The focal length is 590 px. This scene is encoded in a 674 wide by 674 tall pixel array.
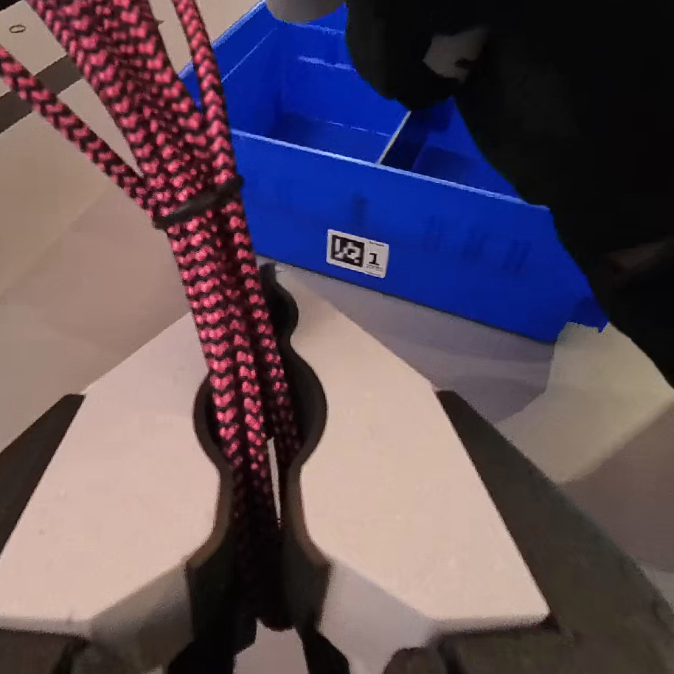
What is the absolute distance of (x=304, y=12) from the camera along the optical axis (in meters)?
0.138

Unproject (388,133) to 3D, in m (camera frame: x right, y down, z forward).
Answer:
(0.041, -0.178, 0.531)

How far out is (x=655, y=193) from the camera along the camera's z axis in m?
0.189

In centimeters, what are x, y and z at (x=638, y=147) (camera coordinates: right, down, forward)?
(8.2, -5.3, 17.8)

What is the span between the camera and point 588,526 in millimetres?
78

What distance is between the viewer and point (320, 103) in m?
0.531

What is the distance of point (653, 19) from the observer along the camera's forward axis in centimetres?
14.9

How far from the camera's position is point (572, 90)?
164 mm

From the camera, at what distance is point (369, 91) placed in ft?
1.677

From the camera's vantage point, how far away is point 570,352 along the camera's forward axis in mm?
390

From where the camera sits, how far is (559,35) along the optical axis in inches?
5.95

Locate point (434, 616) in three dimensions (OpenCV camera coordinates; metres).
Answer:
(0.010, 0.030, 0.065)
